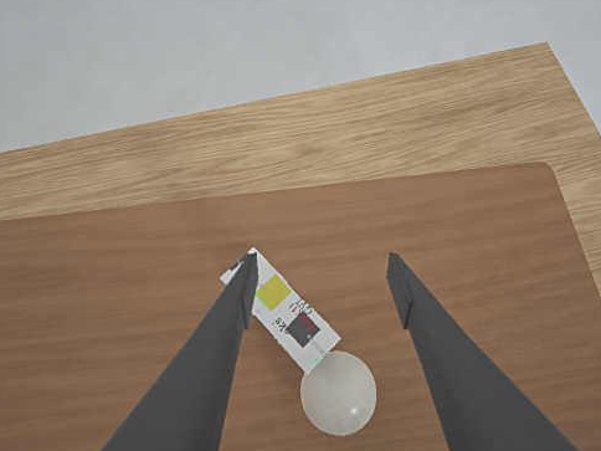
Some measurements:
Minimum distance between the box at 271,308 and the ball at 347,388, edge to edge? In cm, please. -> about 0.6 centimeters
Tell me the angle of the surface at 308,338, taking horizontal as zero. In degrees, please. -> about 0°
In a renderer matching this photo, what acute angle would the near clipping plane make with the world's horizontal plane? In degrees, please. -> about 16°
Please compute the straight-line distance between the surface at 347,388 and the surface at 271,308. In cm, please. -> about 10.3 centimeters
